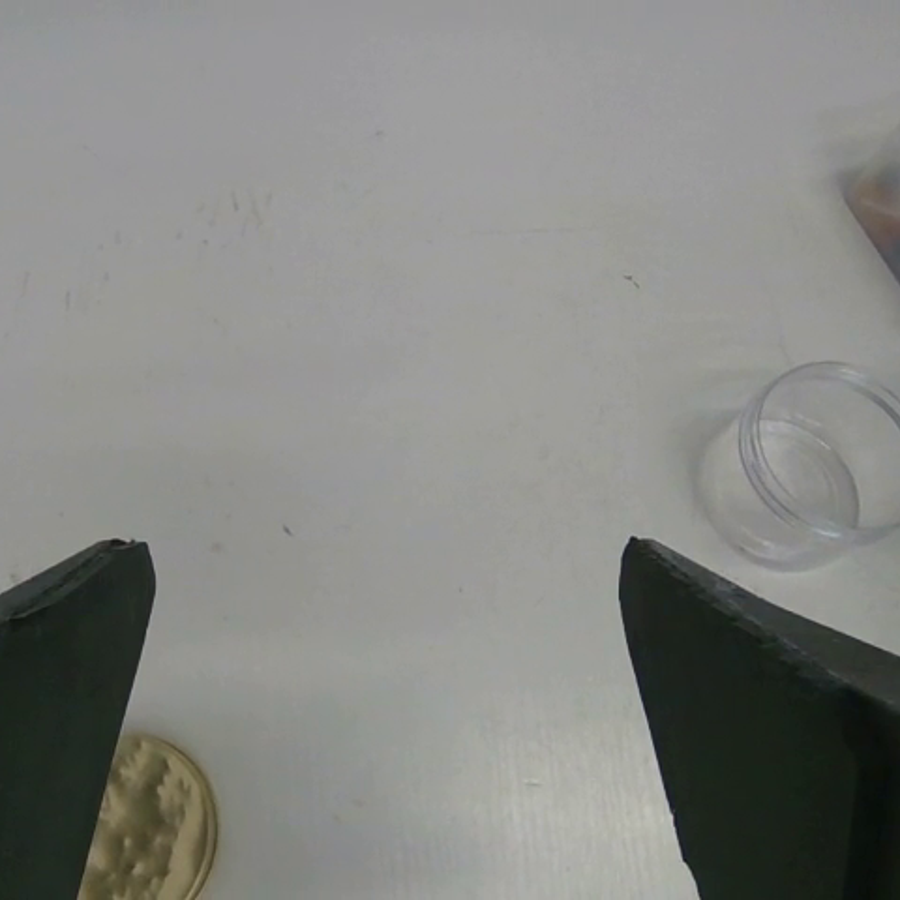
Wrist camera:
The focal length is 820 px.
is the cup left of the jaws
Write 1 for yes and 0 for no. 0
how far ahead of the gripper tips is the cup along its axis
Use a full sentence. Only counting the approach direction, the cup is forward of the fingertip plane by 183 millimetres.
